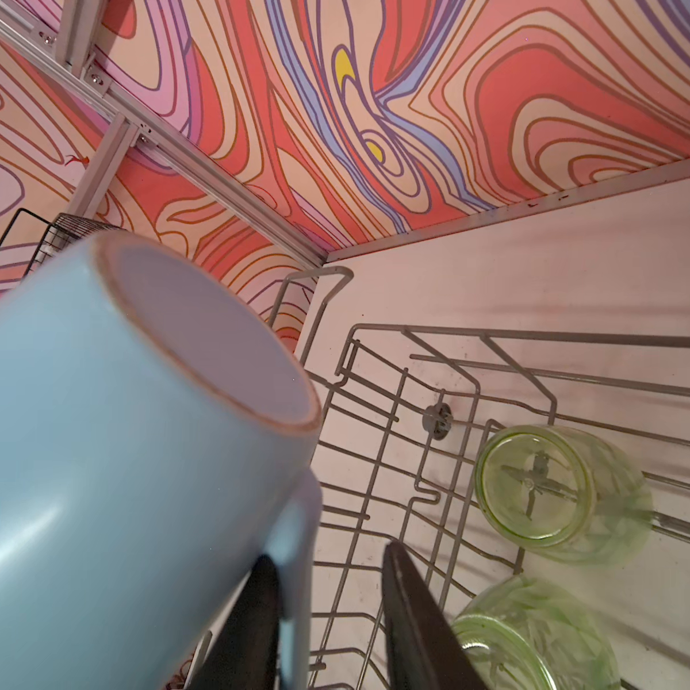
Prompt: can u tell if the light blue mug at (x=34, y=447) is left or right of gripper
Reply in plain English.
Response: Aligning the TCP with the light blue mug at (x=34, y=447) requires a shift to the left.

